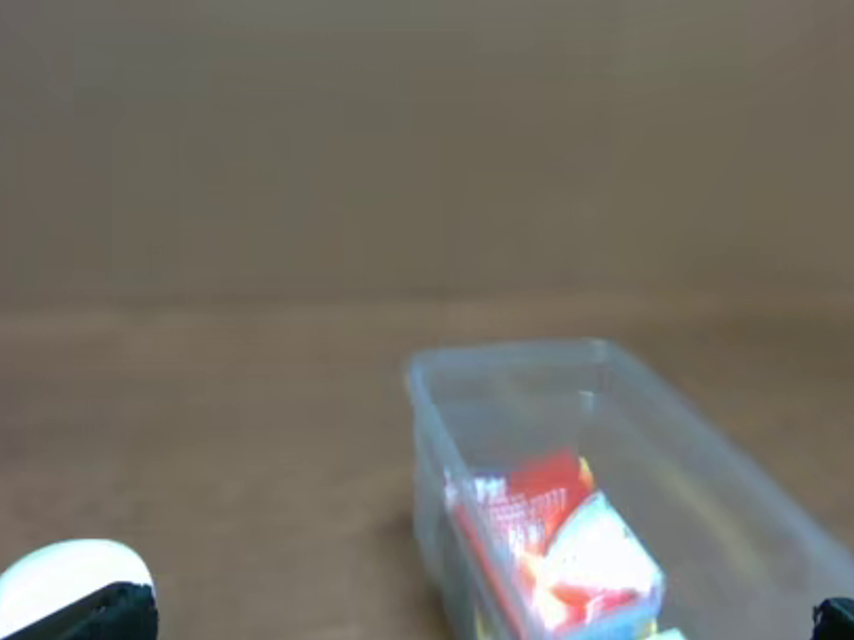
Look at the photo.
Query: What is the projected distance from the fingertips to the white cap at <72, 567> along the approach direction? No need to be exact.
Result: 6 centimeters.
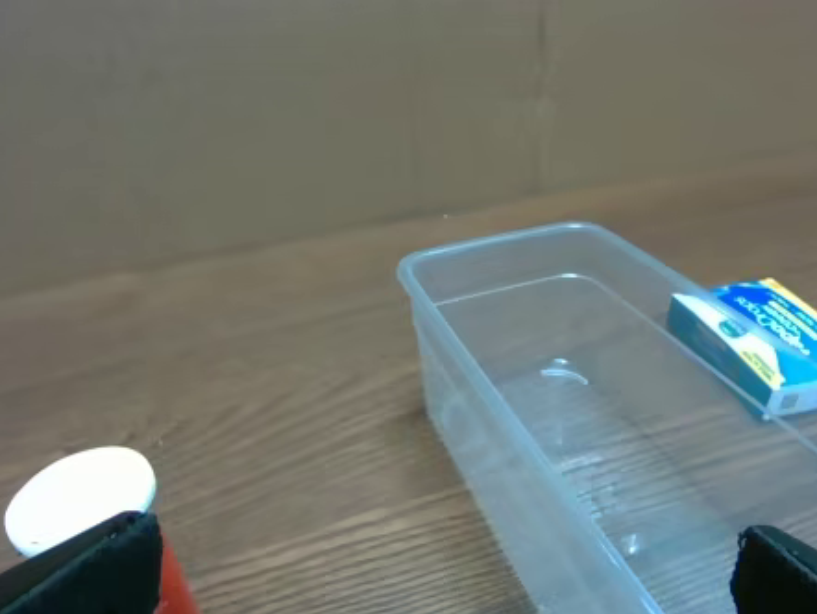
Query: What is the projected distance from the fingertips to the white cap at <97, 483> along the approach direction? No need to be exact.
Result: 5 centimeters.
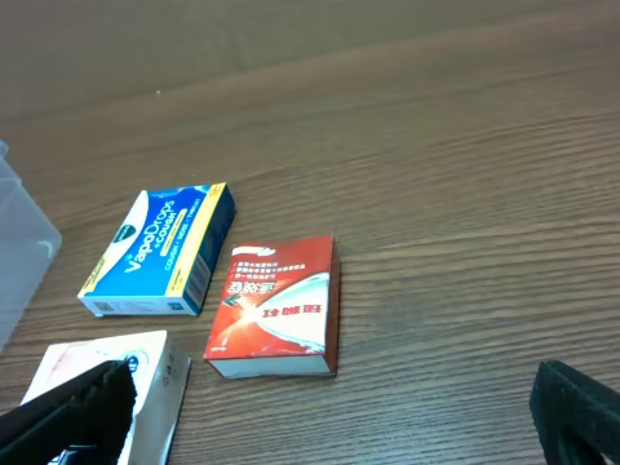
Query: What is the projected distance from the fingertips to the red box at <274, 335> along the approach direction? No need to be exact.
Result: 12 centimeters.
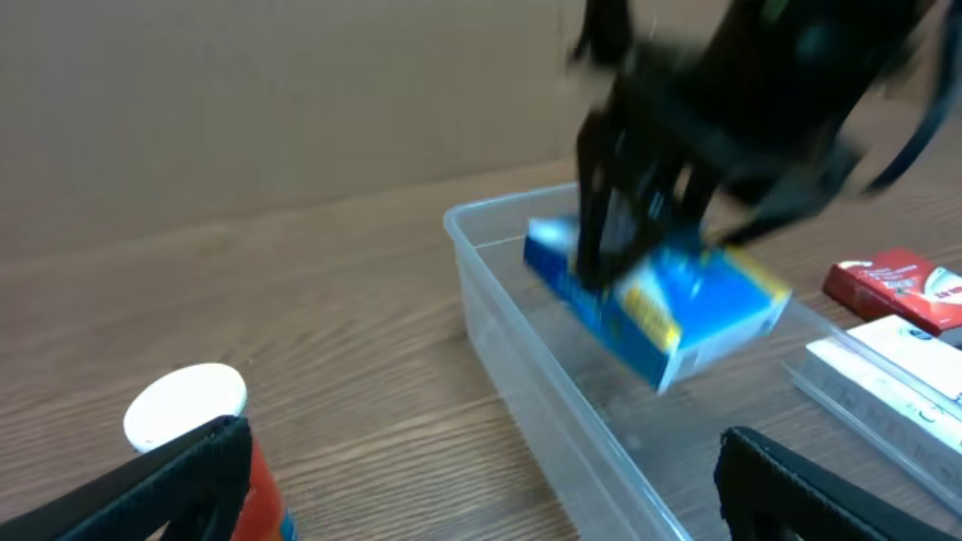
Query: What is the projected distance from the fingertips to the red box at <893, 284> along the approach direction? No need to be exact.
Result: 25 centimeters.
